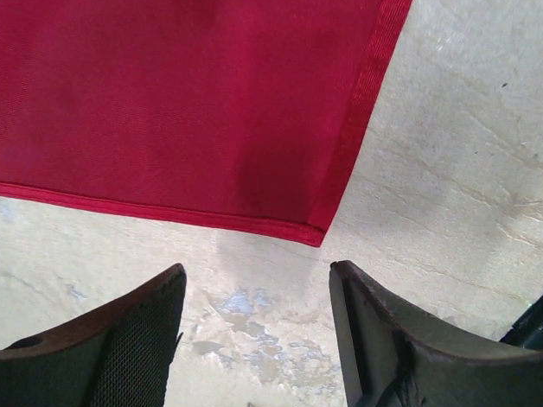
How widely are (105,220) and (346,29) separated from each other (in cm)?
13.0

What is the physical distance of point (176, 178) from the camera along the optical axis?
0.504 feet

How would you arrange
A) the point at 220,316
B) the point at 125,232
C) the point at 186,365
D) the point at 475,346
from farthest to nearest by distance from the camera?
the point at 186,365 → the point at 220,316 → the point at 125,232 → the point at 475,346

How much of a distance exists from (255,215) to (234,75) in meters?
0.061

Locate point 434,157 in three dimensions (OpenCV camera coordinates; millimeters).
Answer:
(62, -18, 140)

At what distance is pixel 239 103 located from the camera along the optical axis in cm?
13.3

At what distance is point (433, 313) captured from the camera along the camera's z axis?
0.195m

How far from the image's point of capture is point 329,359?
22.8 cm

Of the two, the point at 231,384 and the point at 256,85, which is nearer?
the point at 256,85

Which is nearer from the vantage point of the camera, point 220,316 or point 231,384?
point 220,316

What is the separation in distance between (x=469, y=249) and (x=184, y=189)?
0.426 feet

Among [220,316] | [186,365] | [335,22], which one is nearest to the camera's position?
[335,22]

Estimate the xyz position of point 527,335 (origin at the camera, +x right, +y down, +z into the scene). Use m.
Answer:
(0.141, 0.073, 0.197)

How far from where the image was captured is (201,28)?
119 millimetres

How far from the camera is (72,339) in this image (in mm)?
77

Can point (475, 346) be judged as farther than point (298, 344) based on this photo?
No

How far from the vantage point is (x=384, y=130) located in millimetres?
135

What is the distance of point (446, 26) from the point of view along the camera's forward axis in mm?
113

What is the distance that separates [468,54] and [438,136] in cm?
3.0

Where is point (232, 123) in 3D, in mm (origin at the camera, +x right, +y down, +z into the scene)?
(-14, -30, 137)

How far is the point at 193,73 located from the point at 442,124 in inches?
3.54

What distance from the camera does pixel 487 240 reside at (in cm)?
16.3

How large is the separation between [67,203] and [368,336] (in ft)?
0.450
